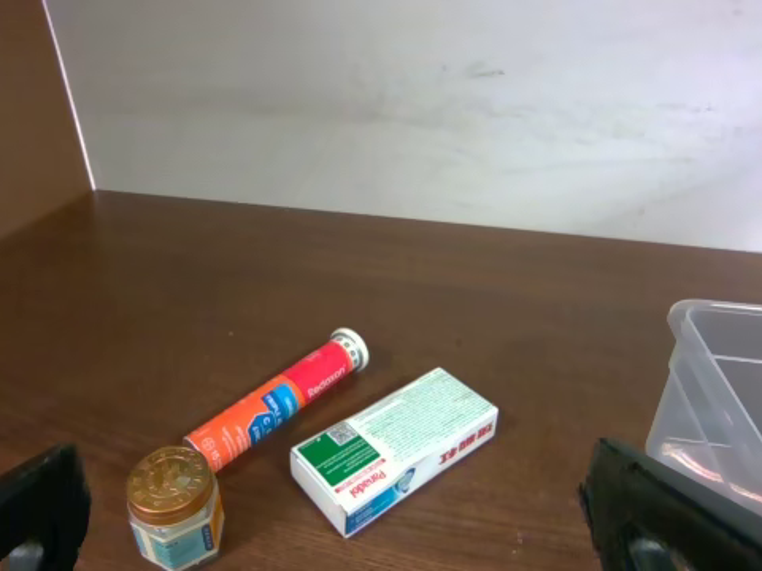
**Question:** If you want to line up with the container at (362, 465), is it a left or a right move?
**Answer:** right

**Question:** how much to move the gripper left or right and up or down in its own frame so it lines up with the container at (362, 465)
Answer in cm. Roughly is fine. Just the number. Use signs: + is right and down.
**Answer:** [1, 13]

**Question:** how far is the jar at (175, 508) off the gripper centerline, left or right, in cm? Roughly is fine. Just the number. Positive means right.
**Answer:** -7

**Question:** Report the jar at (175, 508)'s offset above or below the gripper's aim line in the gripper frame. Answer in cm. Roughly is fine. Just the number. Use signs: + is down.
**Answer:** 12

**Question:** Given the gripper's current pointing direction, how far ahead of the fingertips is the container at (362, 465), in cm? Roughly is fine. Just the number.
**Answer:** 13

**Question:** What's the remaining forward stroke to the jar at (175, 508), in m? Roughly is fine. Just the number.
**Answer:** 0.09

